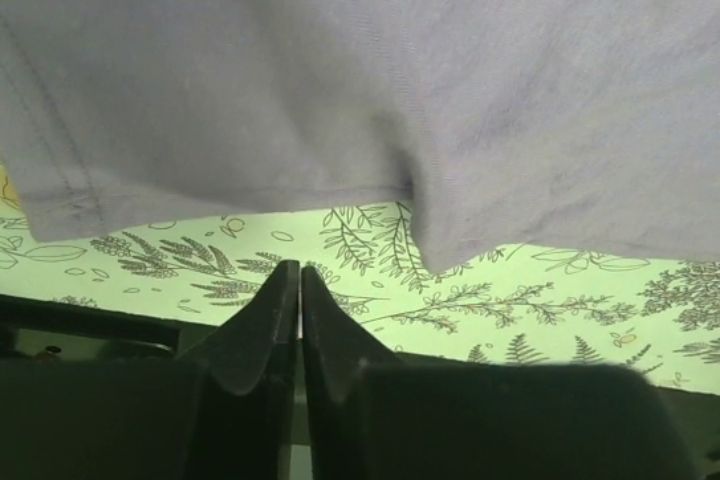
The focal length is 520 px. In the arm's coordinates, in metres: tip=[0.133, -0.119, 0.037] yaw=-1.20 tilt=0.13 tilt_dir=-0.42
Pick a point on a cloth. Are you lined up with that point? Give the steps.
Cloth: pixel (166, 53)
Going straight down, the gripper lands at: (289, 211)
Error right in the picture: about -0.029 m
Error up in the picture: about 0.057 m
Picture right, in the arm's axes = (cos(yaw), sin(yaw)) = (cos(-1.20), sin(-1.20)) = (0.362, -0.932)
Picture up, in the arm's axes = (-sin(yaw), cos(yaw)) = (0.932, 0.362)
Move = error right * picture right + error up * picture up = -0.029 * (0.362, -0.932) + 0.057 * (0.932, 0.362) = (0.043, 0.048) m
New position = tip + move = (0.133, -0.119) + (0.043, 0.048) = (0.176, -0.071) m
Length of the move = sqrt(0.043^2 + 0.048^2) = 0.064 m
Lined up (within 0.02 m)? 0.064 >= 0.02, so no
